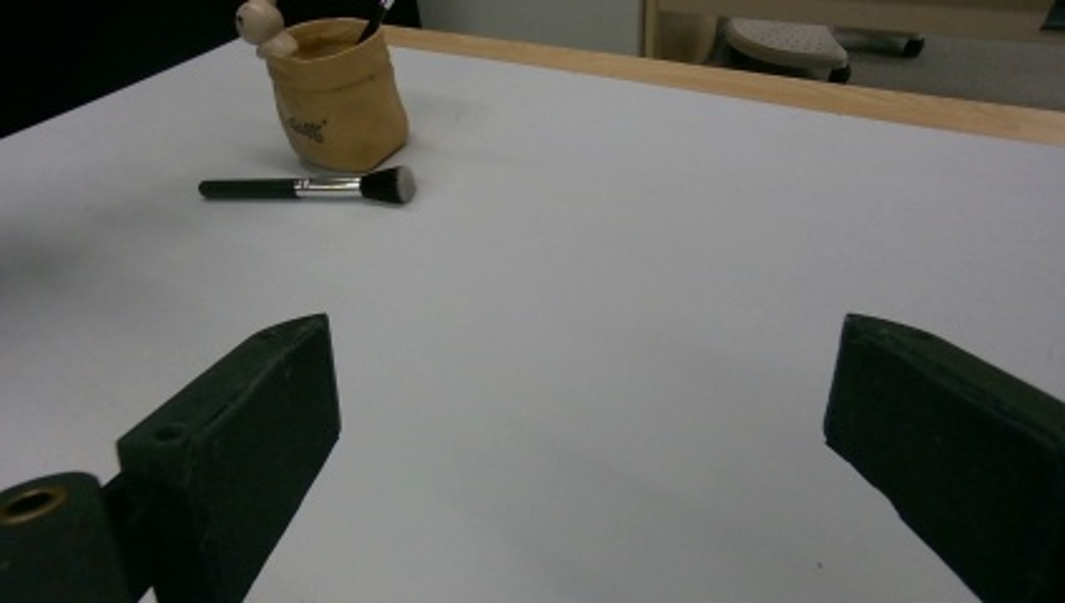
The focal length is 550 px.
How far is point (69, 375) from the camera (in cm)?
25.7
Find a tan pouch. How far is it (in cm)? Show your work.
Pixel: (342, 111)
Opposite edges: (280, 112), (392, 81)
Span in the image = √((392 - 280)² + (112 - 81)²) = 116 px
Physical span ≈ 7.4 cm
Depth = focal length · physical span / span in the image = 550 · 7.4 / 116 = 35.1 cm
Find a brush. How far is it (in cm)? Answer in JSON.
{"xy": [385, 184], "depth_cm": 32.7}
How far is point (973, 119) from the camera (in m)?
0.381
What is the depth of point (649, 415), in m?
0.213
